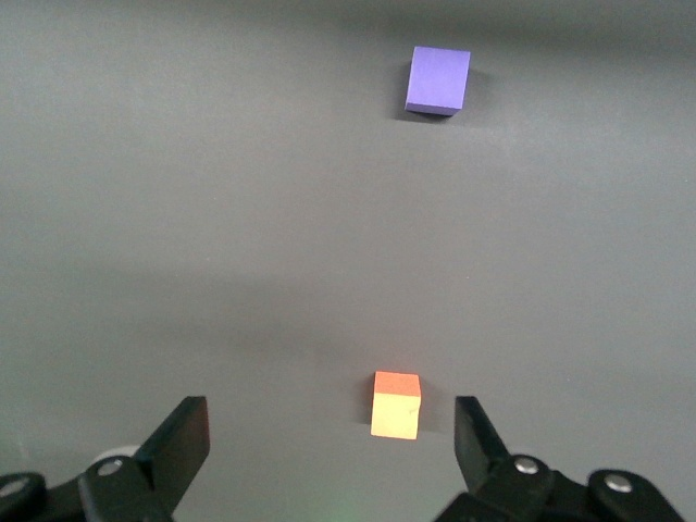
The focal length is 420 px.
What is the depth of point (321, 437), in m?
0.62
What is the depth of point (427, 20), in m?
0.50
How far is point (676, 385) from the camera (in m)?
0.56
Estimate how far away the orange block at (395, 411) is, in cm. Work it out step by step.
Actual size ≈ 8.3 cm
Edges: (393, 437), (399, 374)
Apparent size = √((399 - 393)² + (437 - 374)²) = 63 px
Depth = focal length × actual size / apparent size = 420 × 8.3 / 63 = 55.3 cm
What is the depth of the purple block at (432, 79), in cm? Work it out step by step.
Actual size ≈ 5.9 cm
Edges: (410, 77), (464, 84)
Apparent size = √((464 - 410)² + (84 - 77)²) = 54 px
Depth = focal length × actual size / apparent size = 420 × 5.9 / 54 = 45.9 cm
